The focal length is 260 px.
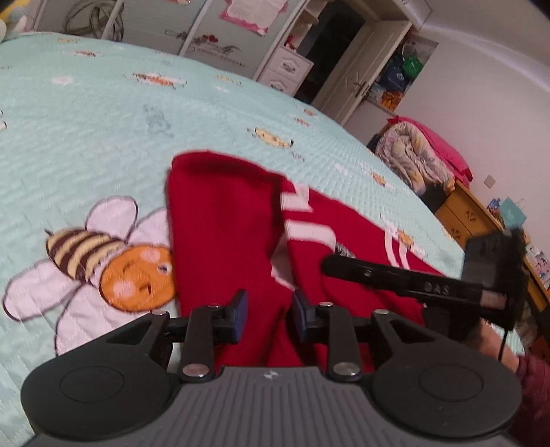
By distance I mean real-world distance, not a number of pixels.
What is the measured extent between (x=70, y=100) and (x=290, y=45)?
2304 mm

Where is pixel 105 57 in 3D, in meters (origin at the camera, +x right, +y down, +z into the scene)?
(-0.487, -0.524, 0.501)

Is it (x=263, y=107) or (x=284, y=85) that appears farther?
(x=284, y=85)

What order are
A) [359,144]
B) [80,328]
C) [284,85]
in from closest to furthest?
[80,328]
[359,144]
[284,85]

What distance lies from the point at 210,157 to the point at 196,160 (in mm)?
15

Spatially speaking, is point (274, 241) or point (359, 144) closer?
point (274, 241)

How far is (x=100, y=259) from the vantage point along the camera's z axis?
6.06 inches

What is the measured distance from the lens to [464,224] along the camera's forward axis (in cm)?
127.1

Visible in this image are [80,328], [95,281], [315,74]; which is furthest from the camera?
[315,74]

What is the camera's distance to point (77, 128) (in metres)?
0.237

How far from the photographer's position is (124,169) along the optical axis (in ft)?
0.765

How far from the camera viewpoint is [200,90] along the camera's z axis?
1.931ft

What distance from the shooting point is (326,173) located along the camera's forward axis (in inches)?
21.63

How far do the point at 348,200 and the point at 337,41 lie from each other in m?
3.803

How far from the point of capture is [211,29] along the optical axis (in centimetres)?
148.1

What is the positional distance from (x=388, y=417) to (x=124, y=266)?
0.177 metres

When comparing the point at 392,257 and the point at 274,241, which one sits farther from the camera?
the point at 392,257

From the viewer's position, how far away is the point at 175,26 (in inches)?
53.80

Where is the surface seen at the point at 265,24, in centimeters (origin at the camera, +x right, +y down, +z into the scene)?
(-3.5, -172.8, 157.7)

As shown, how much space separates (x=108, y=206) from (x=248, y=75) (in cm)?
218.6

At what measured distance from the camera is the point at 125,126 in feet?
0.959

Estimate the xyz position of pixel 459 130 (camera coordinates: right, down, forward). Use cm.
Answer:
(170.6, -93.9, 167.8)

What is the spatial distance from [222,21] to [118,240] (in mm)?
2119
